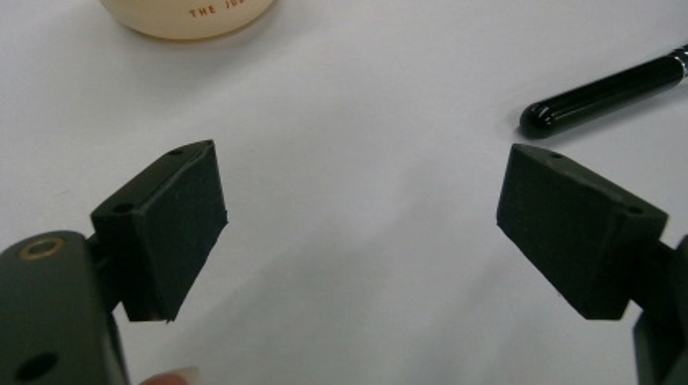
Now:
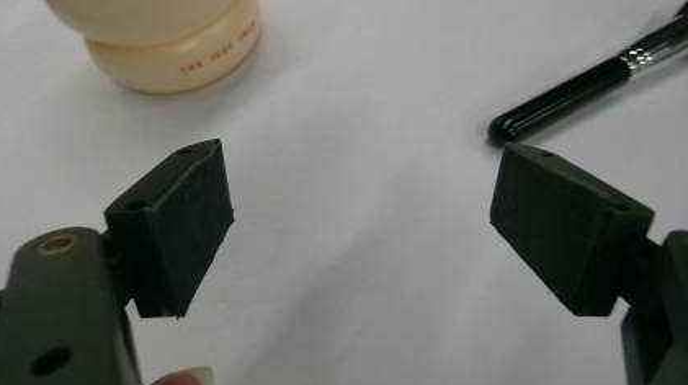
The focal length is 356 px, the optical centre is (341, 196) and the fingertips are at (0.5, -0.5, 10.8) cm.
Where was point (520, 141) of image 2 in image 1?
[555, 132]
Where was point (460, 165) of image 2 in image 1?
[486, 152]
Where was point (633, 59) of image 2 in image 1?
[686, 60]
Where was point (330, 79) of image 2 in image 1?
[353, 47]
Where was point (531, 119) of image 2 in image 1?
[570, 111]
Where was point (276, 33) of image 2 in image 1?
out of view
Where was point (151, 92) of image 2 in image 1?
[155, 36]
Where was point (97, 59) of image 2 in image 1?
out of view
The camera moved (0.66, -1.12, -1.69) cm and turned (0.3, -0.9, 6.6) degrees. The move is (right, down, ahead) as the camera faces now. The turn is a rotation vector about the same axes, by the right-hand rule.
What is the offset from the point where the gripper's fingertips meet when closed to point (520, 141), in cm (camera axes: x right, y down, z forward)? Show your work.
Match in image 1: (555, 132)
Lens distortion: small
Corrected for the turn = (555, 132) rotated by (-0.3, 0.9, -6.6) degrees = (554, 109)
Shift in x = 554 - 520 = 34 px
Pixels from centre = 554 - 341 = 213 px
Depth = (focal length * move right - pixels from centre * move ahead) / shift = (356 * 0.66 - 213 * (-1.69)) / 34 = (234.96 - (-359.97)) / 34 = 594.93 / 34 = 17.5 cm
Right of the camera = (x - centre x) * depth / focal length = (520 - 341) * 17.5 / 356 = 8.8 cm
Down from the camera = (y - centre y) * depth / focal length = (141 - 196) * 17.5 / 356 = -2.7 cm
Offset = (right, down, depth) - fingertips = (8.8, -2.7, 17.5) - (0.5, -0.5, 10.8) = (8.3, -2.2, 6.7) cm
Is that point where the fingertips would close? no
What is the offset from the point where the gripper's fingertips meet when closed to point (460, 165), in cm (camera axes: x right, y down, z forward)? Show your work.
Match in image 1: (486, 152)
Lens distortion: small
Corrected for the turn = (486, 152) rotated by (-0.3, 0.9, -6.6) degrees = (486, 137)
Shift in y = 137 - 165 = -28 px
Pixels from centre = 137 - 196 = -59 px
Depth = (focal length * move down - pixels from centre * move ahead) / shift = (356 * (-1.12) - (-59) * (-1.69)) / (-28) = (-398.72 - 99.71) / (-28) = -498.43 / (-28) = 17.8 cm
Right of the camera = (x - centre x) * depth / focal length = (460 - 341) * 17.8 / 356 = 6.0 cm
Down from the camera = (y - centre y) * depth / focal length = (165 - 196) * 17.8 / 356 = -1.6 cm
Offset = (right, down, depth) - fingertips = (6.0, -1.6, 17.8) - (0.5, -0.5, 10.8) = (5.5, -1.1, 7.0) cm
Is that point where the fingertips would close? no
